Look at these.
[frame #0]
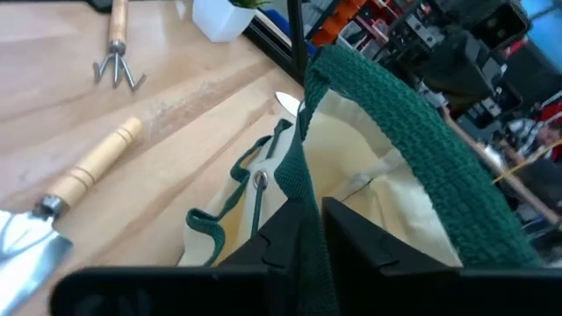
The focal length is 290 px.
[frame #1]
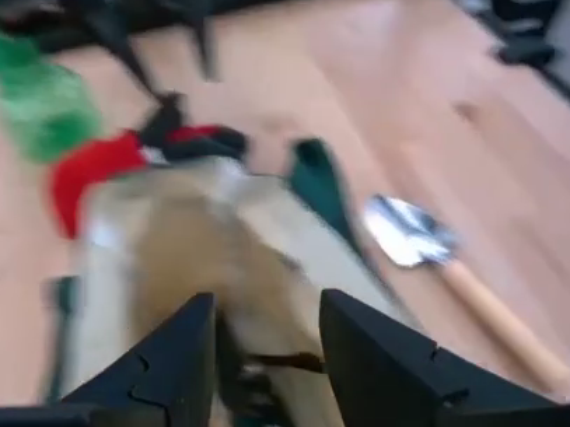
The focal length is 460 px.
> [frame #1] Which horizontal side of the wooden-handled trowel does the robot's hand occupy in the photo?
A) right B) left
B
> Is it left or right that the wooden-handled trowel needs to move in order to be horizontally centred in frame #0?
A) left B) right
B
